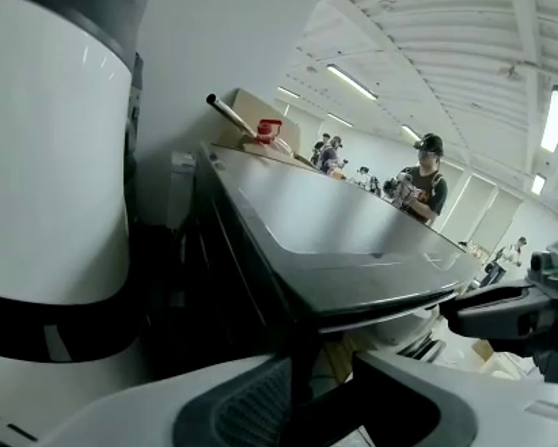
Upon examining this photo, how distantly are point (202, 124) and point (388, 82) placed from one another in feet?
11.925

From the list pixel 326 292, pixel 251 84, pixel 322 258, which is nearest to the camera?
pixel 326 292

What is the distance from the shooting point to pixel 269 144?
859 mm

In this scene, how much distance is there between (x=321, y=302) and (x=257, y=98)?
1.561m

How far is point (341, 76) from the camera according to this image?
10.488 ft

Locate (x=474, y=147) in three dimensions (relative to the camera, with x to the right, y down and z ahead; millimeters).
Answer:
(4361, -1978, 3362)

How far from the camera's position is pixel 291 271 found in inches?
4.40

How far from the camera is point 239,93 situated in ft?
4.226

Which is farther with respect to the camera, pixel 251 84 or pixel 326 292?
pixel 251 84

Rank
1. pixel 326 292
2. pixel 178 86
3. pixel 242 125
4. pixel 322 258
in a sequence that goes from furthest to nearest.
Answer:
pixel 178 86, pixel 242 125, pixel 322 258, pixel 326 292

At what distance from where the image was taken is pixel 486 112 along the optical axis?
2.013 m

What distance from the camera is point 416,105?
11.087 ft

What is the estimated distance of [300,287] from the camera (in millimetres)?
103

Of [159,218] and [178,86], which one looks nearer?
[178,86]

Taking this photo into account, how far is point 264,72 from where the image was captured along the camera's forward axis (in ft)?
4.321

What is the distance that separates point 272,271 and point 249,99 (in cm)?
150.1

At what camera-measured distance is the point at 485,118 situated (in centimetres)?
218.4

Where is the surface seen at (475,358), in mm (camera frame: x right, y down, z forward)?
(2251, 1544, 1380)

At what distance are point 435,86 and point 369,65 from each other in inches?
44.98

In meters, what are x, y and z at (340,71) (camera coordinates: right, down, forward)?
(0.916, -2.646, 3.064)

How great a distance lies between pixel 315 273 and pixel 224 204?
99mm

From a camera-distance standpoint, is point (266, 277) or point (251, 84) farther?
point (251, 84)

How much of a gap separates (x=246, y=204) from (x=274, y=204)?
0.101ft
